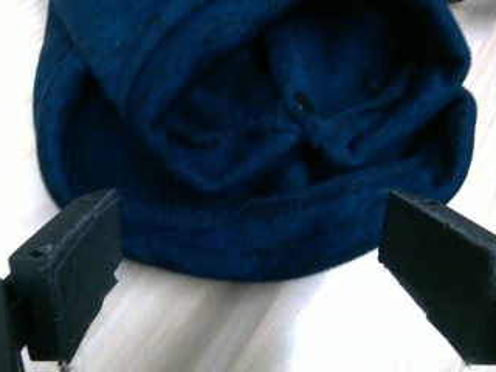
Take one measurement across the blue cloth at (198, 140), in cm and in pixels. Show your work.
Actual size ≈ 18.9 cm
Edge pixels: (37, 140), (471, 140)
Size in pixels = 471 - 37 = 434 px
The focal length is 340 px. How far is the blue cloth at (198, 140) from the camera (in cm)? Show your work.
Depth = focal length * actual size / size in pixels = 340 * 18.9 / 434 = 14.8 cm
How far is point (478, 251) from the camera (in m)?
0.06
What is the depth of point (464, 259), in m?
0.07
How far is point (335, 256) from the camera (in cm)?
13.4
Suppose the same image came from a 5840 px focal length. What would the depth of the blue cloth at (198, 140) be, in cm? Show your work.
Depth = focal length * actual size / size in pixels = 5840 * 18.9 / 434 = 254.3 cm
